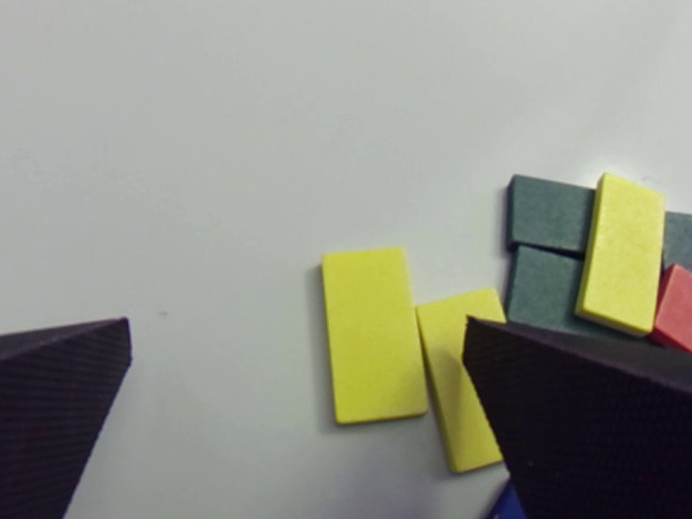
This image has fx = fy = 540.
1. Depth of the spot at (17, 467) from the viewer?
6 centimeters
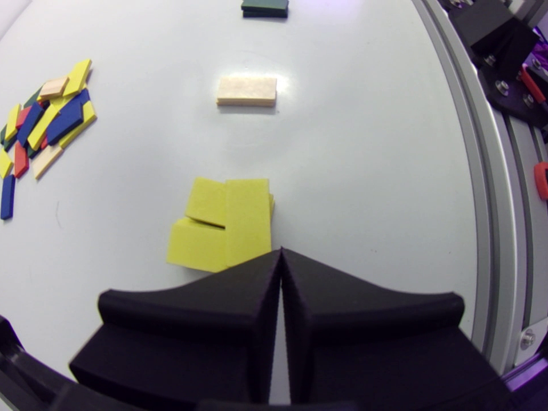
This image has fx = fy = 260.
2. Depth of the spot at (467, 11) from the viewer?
13 centimeters
